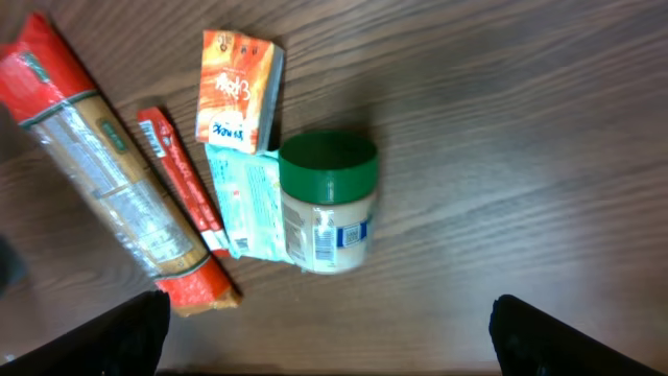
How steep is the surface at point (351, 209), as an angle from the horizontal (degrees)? 39 deg
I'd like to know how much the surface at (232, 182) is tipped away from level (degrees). 1 deg
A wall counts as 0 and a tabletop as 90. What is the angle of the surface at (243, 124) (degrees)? 73 deg
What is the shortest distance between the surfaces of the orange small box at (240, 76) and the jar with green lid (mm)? 19 millimeters
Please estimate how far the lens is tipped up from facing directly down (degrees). 33 deg
